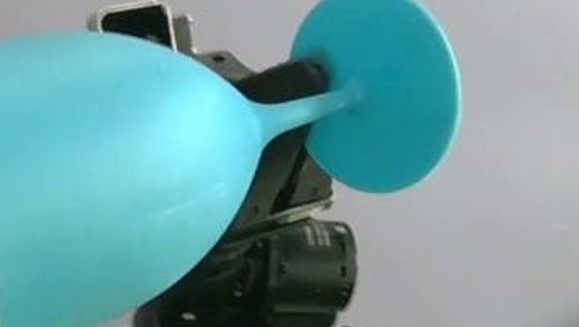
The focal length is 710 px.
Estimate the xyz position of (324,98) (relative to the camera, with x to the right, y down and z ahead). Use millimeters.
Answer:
(11, -22, 263)

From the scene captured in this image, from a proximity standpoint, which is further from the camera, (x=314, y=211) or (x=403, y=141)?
(x=314, y=211)

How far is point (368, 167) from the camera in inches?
10.76

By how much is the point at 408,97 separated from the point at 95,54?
120mm

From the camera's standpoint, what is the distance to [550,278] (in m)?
0.835

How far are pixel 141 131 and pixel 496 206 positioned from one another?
0.699 metres

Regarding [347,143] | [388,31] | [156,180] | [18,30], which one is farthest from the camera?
[18,30]

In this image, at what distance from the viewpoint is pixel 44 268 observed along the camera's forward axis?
0.453 feet

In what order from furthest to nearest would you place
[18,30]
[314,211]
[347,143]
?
[18,30], [314,211], [347,143]

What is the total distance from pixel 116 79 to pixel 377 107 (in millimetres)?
119

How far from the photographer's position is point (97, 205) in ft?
0.480

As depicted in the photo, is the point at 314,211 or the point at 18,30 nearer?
the point at 314,211

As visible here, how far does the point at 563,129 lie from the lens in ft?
2.619

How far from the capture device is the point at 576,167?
2.650ft

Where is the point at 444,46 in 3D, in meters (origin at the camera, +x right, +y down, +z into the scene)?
(0.046, -0.036, 0.241)

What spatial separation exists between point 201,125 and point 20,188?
0.185 ft

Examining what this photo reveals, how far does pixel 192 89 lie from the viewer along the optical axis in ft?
0.605

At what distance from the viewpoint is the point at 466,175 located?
2.636 feet

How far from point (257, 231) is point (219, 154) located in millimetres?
158

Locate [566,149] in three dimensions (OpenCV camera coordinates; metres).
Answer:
(0.276, -0.011, 0.803)

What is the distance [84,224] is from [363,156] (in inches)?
5.81

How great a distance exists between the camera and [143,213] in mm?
157
